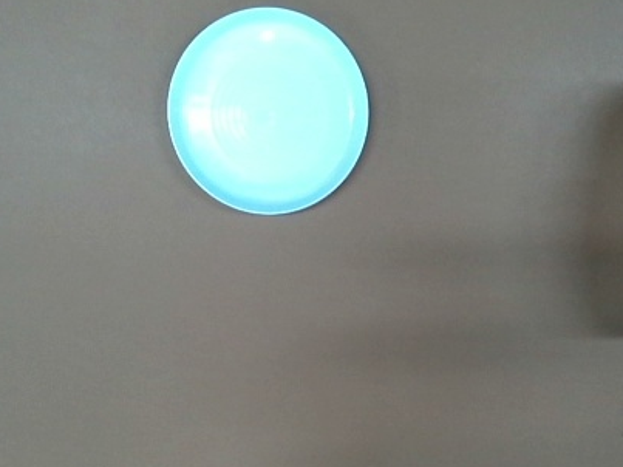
distance camera to the blue plate near (269, 112): 576 millimeters
viewer distance to the spot at (42, 427): 608 millimeters
camera-to-spot at (331, 28) distance: 576 millimeters
distance from camera to the spot at (464, 388): 614 millimeters
